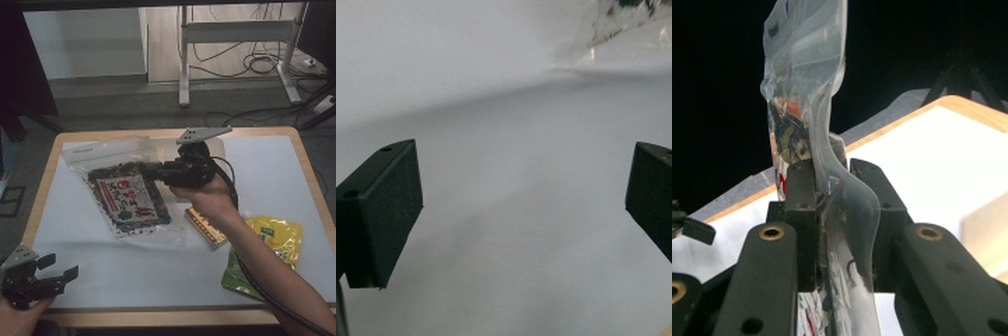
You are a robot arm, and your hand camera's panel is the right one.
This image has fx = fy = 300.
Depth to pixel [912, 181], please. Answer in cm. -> Its depth is about 42.0cm.
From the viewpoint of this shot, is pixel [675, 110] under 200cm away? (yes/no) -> yes
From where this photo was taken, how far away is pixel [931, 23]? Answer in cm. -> The camera is 133.4cm from pixel [931, 23].
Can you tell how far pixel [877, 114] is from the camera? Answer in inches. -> It's about 58.0in away.
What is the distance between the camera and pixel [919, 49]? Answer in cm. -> 138.1cm, roughly.
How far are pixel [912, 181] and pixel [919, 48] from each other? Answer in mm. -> roughly 1124mm
